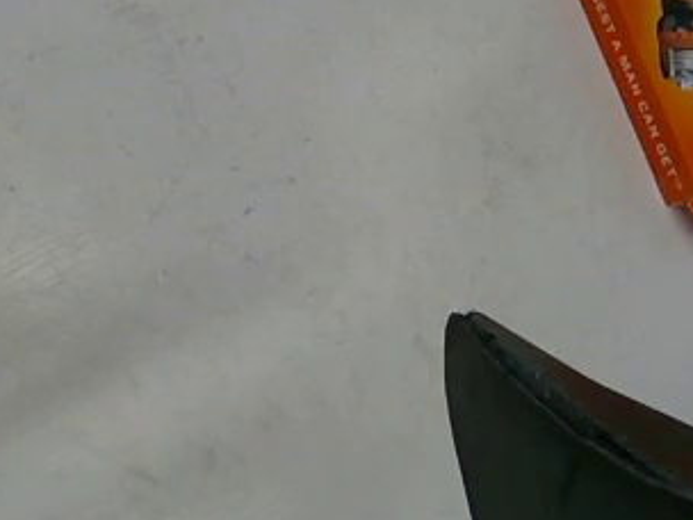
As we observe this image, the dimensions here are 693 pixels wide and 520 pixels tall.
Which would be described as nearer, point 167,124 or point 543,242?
point 167,124

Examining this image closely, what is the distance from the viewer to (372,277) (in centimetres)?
40.2

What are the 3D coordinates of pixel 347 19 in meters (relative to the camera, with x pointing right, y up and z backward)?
(0.000, 0.112, -0.416)

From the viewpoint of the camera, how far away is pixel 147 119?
0.378m

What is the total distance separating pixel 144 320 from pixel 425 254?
5.10 inches

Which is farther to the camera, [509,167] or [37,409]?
[509,167]

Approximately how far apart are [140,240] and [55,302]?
0.043 m

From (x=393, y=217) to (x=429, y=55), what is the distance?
82 mm

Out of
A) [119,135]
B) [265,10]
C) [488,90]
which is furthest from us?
[488,90]

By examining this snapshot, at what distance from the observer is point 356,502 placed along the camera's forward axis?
38.4cm

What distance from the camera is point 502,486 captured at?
0.123m

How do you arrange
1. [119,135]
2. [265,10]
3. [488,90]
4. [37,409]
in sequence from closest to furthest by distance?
[37,409] → [119,135] → [265,10] → [488,90]

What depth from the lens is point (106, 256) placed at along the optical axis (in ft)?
1.193

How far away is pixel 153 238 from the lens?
371 mm

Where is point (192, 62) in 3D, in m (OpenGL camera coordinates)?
(-0.068, 0.087, -0.388)

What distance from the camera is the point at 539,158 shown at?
0.439m

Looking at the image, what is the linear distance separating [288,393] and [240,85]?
0.446 feet

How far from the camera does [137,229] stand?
0.370m

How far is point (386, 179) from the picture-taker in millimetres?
411

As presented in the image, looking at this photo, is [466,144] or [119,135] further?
[466,144]

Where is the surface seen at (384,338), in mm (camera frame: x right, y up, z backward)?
(15, -34, -399)

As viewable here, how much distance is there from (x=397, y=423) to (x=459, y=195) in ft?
0.354

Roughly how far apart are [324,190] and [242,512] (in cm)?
14.1
